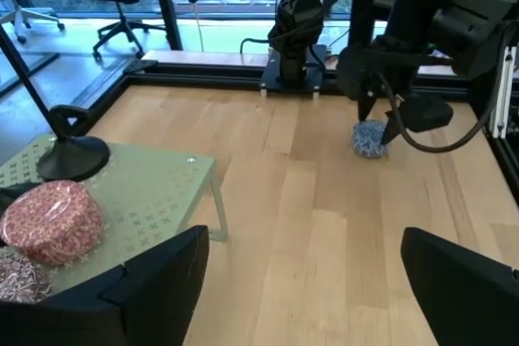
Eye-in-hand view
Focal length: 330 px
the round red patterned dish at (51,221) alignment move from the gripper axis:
17.0 cm left and 4.9 cm down.
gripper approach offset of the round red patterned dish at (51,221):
11.1 cm.
